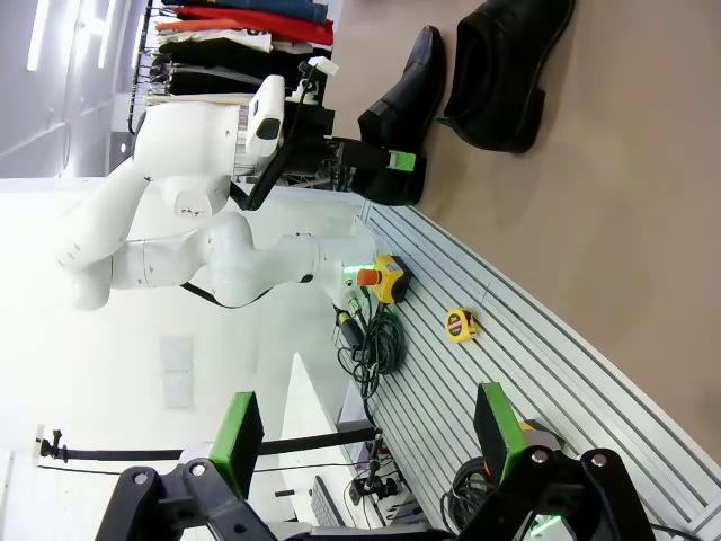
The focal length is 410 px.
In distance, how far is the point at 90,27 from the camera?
281.9 cm

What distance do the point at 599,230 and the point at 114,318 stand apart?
6.687 ft

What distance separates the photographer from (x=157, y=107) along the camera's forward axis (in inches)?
16.64

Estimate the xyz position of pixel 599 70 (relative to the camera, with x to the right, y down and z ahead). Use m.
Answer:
(0.222, -0.191, 0.299)

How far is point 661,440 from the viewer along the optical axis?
0.351 m

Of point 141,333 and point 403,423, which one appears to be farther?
point 141,333

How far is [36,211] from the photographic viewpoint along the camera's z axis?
4.519 feet

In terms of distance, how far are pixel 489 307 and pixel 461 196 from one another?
0.227 meters

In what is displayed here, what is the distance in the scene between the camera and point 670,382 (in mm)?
249

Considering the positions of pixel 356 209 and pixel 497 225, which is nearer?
pixel 497 225

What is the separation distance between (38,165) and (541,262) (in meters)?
4.365

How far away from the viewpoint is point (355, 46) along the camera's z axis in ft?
2.623

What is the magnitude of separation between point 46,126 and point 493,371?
14.128 ft

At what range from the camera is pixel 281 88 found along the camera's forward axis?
0.420 m

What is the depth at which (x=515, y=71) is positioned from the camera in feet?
1.075

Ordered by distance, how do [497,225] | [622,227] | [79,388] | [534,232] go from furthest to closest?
[79,388] → [497,225] → [534,232] → [622,227]

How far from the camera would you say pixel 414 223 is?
0.858 metres

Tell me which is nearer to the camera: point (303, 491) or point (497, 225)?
point (497, 225)

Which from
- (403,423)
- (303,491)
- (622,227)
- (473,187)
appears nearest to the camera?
(622,227)

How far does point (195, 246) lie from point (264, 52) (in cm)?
113.2

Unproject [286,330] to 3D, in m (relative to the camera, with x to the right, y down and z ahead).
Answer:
(-0.418, 0.307, 2.288)

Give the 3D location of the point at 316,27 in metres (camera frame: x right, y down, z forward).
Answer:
(-0.196, -1.105, 1.578)

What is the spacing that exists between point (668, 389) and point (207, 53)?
1840 millimetres
